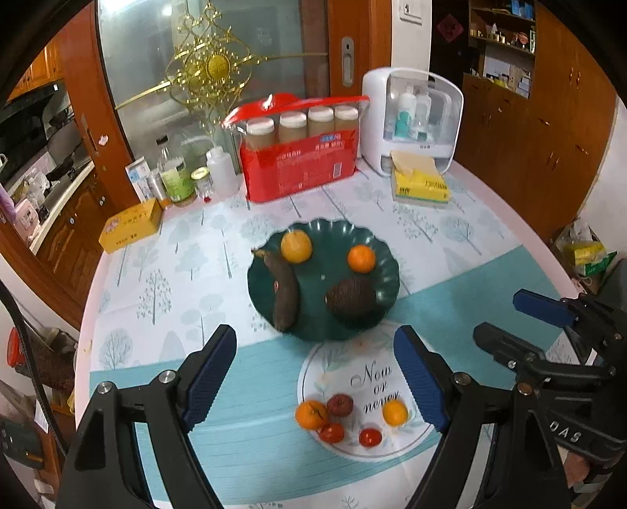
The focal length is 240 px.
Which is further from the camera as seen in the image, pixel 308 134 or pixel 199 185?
pixel 199 185

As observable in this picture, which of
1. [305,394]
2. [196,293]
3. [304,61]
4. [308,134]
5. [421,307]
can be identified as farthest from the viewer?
[304,61]

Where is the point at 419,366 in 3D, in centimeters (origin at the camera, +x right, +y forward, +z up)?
(4.4, 8.5, -4.1)

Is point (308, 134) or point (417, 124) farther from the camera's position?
point (417, 124)

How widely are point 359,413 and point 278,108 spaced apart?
1.749 ft

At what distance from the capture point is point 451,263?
0.406 m

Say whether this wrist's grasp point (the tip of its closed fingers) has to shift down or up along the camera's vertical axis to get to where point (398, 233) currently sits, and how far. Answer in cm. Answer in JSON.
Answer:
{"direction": "up", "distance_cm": 9.9}

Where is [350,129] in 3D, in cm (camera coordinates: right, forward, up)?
(8.6, 47.7, 30.5)

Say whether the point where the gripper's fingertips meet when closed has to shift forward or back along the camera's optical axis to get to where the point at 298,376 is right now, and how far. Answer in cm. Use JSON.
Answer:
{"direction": "forward", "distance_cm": 17.0}

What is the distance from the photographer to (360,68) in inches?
20.07

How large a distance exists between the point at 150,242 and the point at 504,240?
0.853 meters

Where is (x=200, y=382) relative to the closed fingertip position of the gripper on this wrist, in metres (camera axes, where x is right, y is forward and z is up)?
(-0.041, -0.056, -0.008)

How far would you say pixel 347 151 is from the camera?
0.523 metres

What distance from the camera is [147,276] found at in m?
0.420

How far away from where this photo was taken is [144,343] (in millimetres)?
326

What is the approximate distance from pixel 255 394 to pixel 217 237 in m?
0.329

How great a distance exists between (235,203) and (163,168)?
8.51 inches

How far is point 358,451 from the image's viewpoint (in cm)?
23.0

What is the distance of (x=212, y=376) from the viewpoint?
8.4 centimetres

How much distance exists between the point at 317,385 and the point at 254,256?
9.18 inches

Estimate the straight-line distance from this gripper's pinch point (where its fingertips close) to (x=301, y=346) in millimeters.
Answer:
213

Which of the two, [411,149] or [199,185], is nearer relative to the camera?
[411,149]

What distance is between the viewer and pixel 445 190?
18.81 inches

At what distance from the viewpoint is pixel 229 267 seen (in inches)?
16.79

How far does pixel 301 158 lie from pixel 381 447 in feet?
1.748

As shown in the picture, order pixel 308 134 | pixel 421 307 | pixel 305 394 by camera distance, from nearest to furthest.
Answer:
1. pixel 305 394
2. pixel 421 307
3. pixel 308 134

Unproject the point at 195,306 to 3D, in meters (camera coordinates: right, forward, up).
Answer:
(-0.199, 0.375, -0.070)
